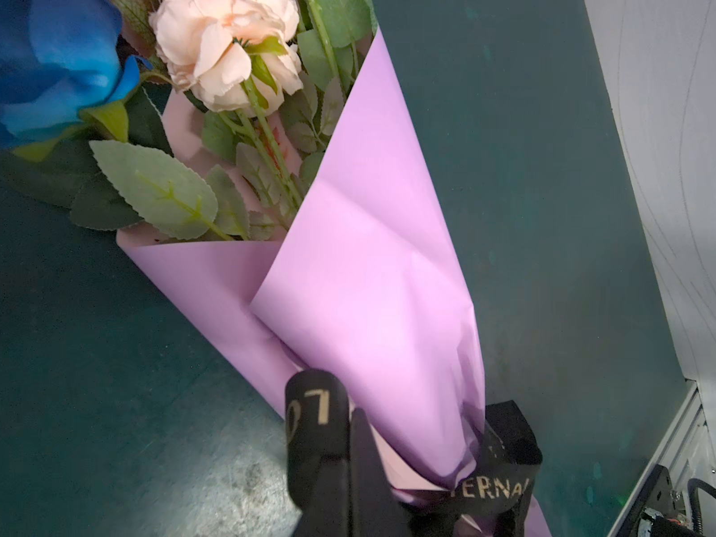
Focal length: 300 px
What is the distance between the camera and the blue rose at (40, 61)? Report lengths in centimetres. 10.2
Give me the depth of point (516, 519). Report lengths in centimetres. 20.5
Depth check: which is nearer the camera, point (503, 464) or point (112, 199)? point (112, 199)
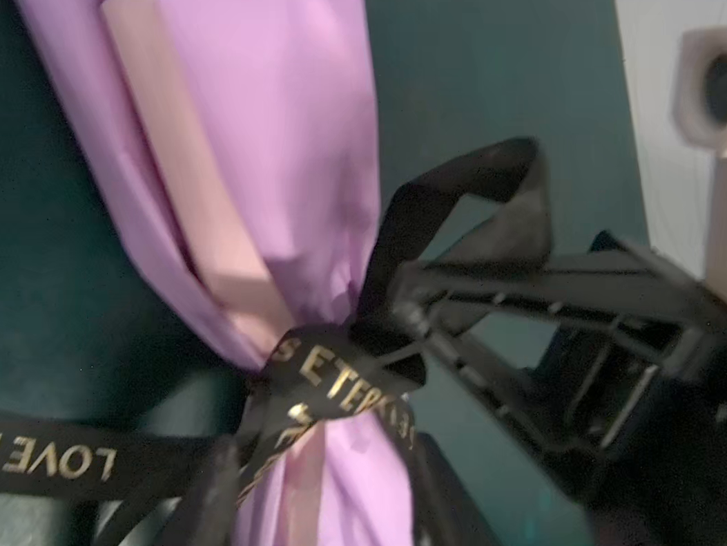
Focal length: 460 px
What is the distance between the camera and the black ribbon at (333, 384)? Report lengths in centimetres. 16.7
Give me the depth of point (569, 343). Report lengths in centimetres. 16.2
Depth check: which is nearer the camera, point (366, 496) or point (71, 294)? point (71, 294)
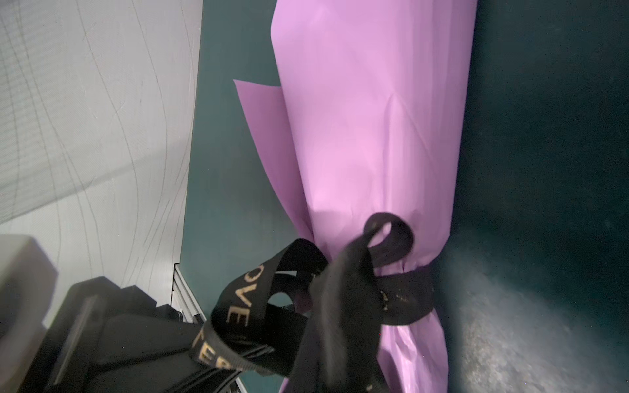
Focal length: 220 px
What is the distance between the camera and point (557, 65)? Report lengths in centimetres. 11.3
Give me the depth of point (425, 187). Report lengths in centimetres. 11.5
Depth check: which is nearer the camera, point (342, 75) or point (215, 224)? point (342, 75)
